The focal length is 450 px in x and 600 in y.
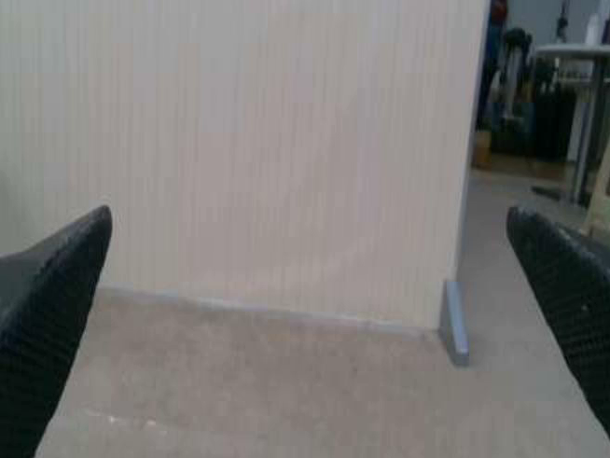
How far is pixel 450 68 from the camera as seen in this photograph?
3.380 feet

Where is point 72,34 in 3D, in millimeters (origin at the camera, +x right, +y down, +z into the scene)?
(-539, -336, 998)

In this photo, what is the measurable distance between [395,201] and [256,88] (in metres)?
0.381

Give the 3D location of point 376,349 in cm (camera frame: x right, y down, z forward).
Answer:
(15.6, 20.3, 106.6)

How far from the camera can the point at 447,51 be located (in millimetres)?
1022

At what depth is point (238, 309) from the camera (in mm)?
1148

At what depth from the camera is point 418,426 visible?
2.742 ft

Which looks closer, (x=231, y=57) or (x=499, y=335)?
(x=231, y=57)

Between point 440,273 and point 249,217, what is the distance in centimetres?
47.6

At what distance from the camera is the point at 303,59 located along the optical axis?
3.352ft

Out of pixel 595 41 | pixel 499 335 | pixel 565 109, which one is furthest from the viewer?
pixel 565 109

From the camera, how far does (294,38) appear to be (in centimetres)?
101.1

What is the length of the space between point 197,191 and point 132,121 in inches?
7.71

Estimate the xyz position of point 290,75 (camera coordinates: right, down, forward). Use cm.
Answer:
(-3.7, -26.4, 103.0)

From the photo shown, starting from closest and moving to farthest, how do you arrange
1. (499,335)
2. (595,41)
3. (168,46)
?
1. (168,46)
2. (499,335)
3. (595,41)

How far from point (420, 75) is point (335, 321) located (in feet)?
1.592

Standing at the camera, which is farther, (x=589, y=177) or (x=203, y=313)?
(x=589, y=177)

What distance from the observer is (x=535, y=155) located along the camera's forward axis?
17.958ft

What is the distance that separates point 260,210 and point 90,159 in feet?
1.397

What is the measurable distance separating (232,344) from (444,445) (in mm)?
447

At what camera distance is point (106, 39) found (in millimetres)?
1002

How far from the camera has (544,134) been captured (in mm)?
5442
